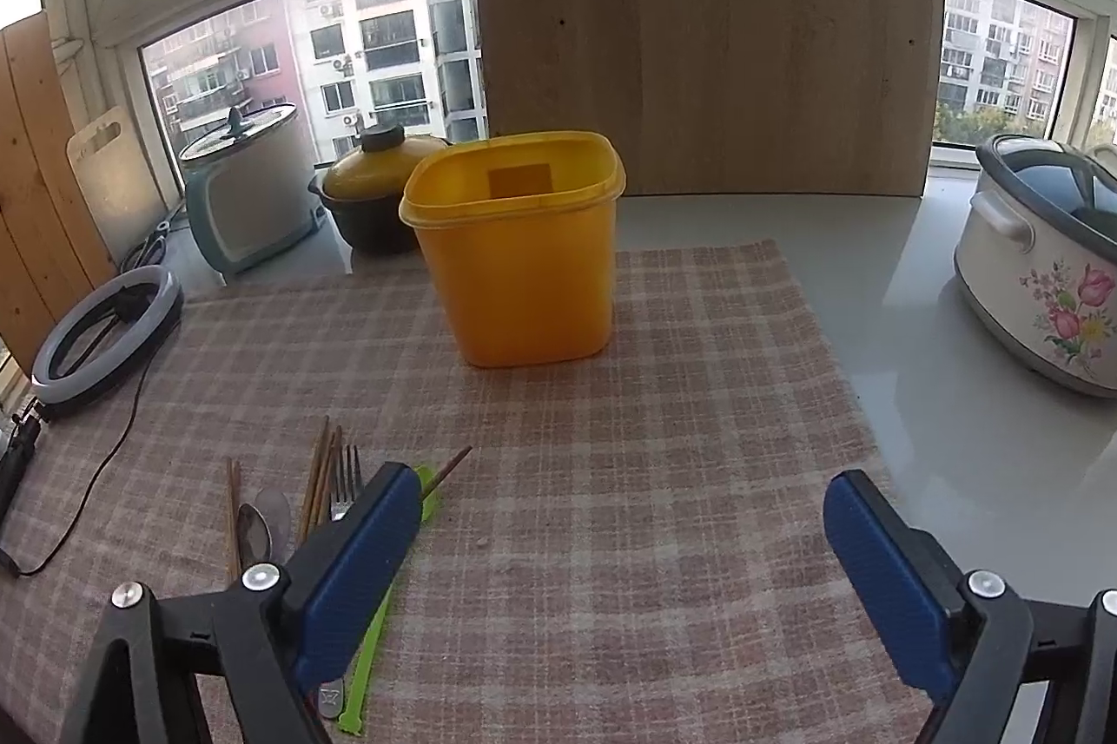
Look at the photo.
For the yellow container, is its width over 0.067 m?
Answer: yes
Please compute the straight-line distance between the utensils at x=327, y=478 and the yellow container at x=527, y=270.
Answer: approximately 0.197 m
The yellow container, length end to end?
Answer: approximately 0.176 m
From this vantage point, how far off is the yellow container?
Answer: approximately 0.334 m
